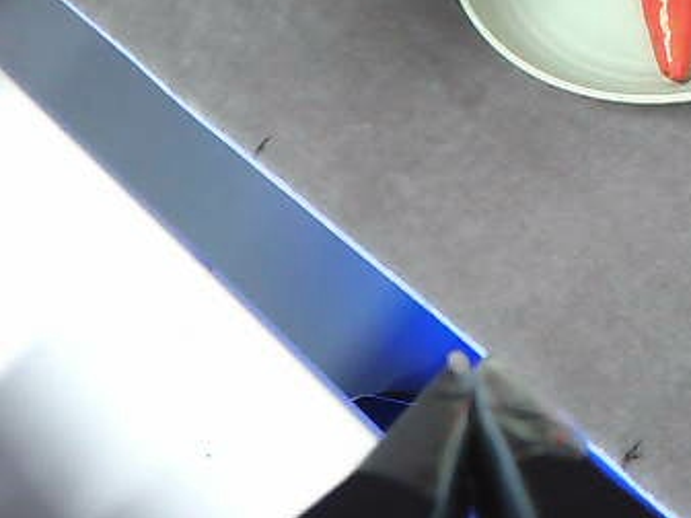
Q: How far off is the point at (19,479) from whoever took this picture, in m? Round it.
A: 0.44 meters
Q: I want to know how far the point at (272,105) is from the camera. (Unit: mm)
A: 442 millimeters
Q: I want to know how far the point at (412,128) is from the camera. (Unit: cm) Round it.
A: 41 centimeters
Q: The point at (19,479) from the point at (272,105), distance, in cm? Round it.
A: 20 centimeters
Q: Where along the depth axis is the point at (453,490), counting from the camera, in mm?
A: 107 millimeters
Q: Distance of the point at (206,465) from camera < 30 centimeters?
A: No
